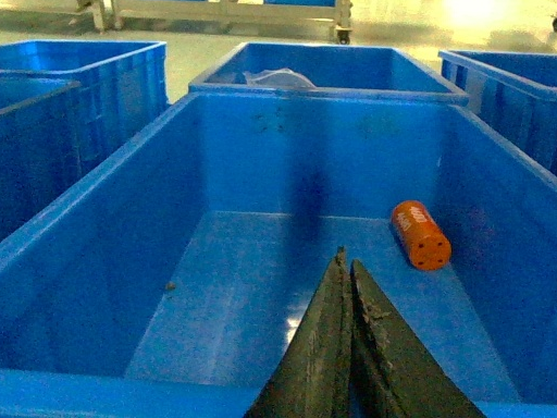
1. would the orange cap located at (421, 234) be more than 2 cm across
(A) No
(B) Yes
B
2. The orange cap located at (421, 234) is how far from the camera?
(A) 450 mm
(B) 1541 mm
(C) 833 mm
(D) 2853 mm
A
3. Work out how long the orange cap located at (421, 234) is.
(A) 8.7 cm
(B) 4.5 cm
A
